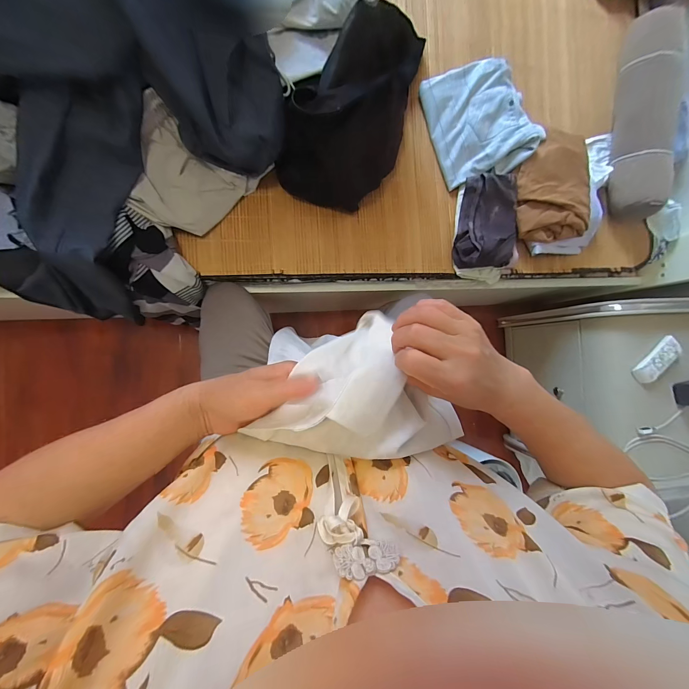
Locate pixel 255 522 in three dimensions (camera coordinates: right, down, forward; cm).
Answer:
(-6.8, 13.6, 23.4)

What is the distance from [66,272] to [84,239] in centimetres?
7.0

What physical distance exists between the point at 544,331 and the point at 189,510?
1.025 metres

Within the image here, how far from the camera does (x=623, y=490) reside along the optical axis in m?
0.299

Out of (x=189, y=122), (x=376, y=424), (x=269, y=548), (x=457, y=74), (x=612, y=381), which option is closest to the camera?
(x=269, y=548)

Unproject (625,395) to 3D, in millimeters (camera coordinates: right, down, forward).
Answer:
(694, 125, 756)

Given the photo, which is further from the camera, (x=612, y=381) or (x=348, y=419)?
(x=612, y=381)

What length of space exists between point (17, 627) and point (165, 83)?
24.47 inches

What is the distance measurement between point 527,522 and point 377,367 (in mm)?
184

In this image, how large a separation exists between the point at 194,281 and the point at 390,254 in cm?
41.9

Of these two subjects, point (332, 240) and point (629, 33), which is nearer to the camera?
point (332, 240)

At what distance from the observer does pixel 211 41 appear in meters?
0.460

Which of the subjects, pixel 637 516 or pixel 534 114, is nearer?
pixel 637 516

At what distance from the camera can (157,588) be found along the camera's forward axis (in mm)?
187

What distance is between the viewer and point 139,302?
2.160ft

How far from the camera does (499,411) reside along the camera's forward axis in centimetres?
29.7

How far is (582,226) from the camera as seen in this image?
0.696 m

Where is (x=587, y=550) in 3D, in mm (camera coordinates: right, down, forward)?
(188, 160, 237)

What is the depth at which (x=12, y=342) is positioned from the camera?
92.4 cm

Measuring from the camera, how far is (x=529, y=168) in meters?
0.699

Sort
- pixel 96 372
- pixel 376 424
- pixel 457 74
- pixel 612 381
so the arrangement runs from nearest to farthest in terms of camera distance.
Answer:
pixel 376 424, pixel 457 74, pixel 612 381, pixel 96 372

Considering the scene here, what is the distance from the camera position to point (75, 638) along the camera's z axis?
0.150 meters

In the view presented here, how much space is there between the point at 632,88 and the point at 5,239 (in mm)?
1428
